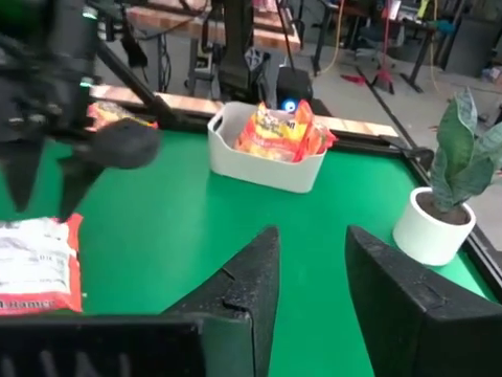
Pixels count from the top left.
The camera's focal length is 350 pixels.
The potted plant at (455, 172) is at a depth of 42.5 cm.
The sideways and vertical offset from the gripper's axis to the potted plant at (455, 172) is 19.5 cm right and 7.3 cm down.
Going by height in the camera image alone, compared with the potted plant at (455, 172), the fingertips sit lower.
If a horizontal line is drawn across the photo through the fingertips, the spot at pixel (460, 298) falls below it.
